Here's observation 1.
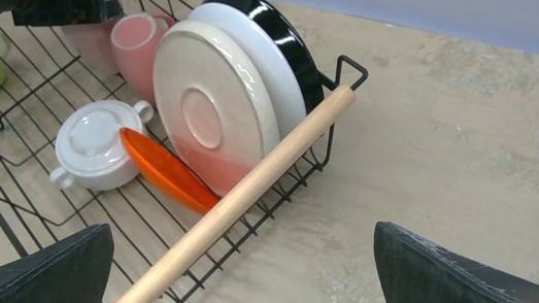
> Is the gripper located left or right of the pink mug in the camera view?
Right
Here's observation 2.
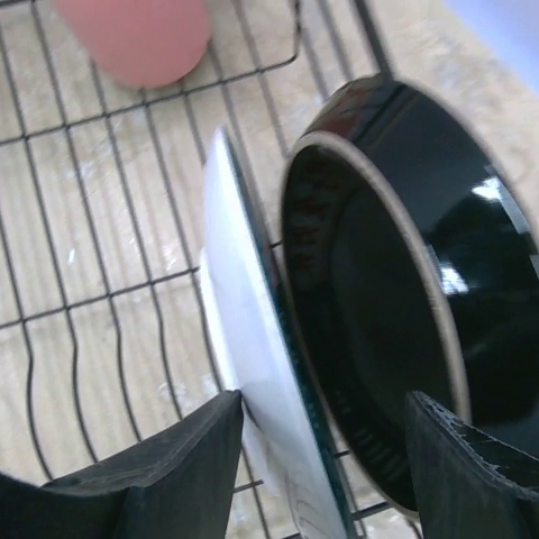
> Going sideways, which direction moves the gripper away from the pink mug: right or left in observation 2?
Right
